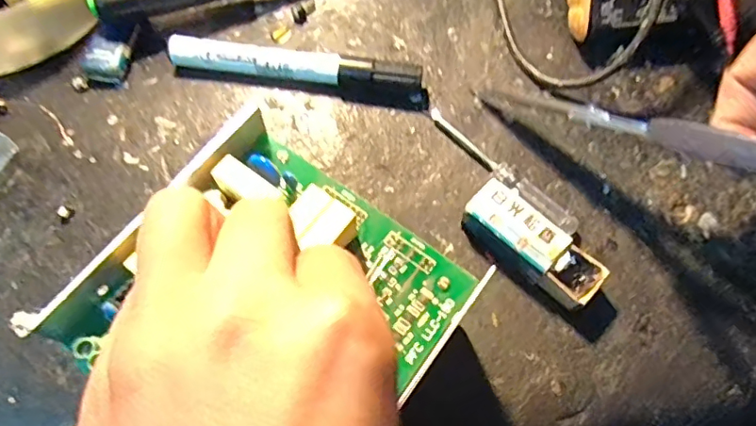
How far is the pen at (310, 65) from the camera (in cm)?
30.2
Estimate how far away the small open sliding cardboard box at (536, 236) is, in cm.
25.8
